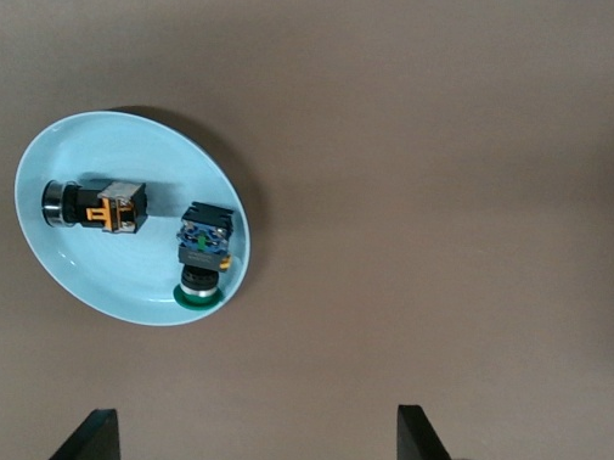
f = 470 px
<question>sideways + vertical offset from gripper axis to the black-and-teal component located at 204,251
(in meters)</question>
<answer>The gripper should go 0.053 meters left and 0.036 meters up.</answer>
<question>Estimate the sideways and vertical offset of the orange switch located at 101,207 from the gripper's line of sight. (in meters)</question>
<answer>Move 0.123 meters left and 0.069 meters up.</answer>
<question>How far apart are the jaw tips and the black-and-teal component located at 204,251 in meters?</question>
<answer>0.196 meters from the fingertips.</answer>
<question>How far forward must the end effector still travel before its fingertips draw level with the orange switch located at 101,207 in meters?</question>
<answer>Around 0.173 meters forward.</answer>
